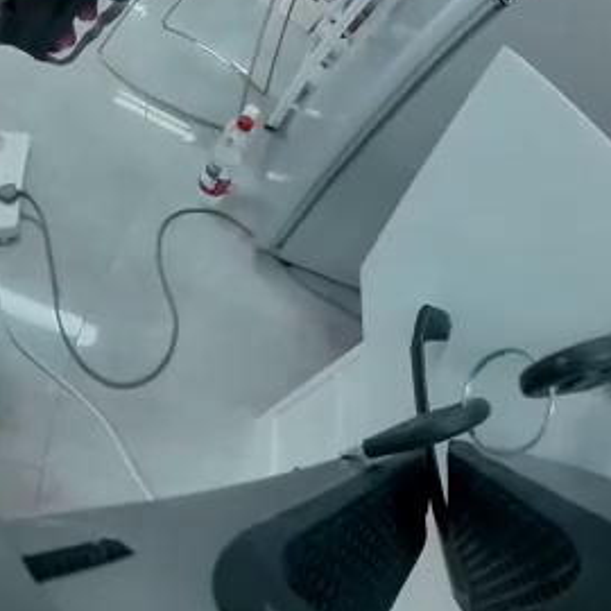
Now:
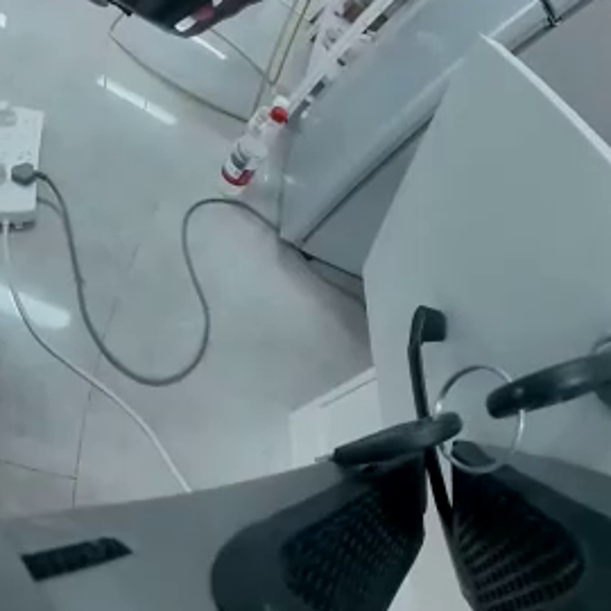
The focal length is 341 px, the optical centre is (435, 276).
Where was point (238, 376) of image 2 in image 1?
[204, 381]
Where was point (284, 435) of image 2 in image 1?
[247, 439]
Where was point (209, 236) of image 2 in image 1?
[183, 245]
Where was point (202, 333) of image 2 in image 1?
[170, 338]
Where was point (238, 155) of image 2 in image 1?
[211, 165]
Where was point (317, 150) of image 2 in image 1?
[297, 155]
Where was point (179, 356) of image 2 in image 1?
[146, 360]
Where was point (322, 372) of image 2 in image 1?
[293, 378]
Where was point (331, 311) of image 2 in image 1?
[307, 316]
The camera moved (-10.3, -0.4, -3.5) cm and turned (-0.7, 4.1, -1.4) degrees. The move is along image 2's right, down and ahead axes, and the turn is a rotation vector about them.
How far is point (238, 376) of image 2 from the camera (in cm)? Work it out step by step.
Same point in image 1: (204, 381)
Lens distortion: too large to triangulate
Depth by eye ≈ 50.5 cm
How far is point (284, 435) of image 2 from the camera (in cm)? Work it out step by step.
Same point in image 1: (247, 439)
Lens distortion: too large to triangulate
Depth by eye ≈ 51.0 cm
